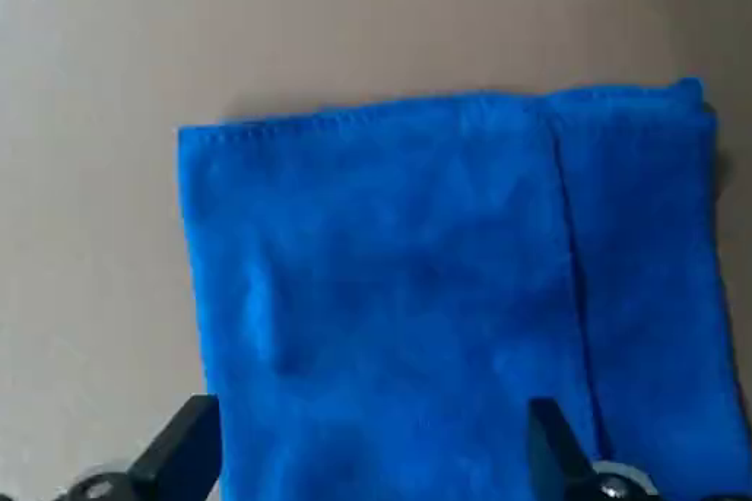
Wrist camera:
<question>The dishcloth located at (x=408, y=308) — how much sideways and how much up or down to line up? Answer in a sentence.</question>
<answer>The alignment correction needed for the dishcloth in the tool frame is 0.009 metres right and 0.021 metres up.</answer>
<question>I need the approach-axis distance from the fingertips to the dishcloth. Answer in a sentence.</question>
<answer>Along the tool axis, the dishcloth sits beyond the tool tip by 0.021 metres.</answer>
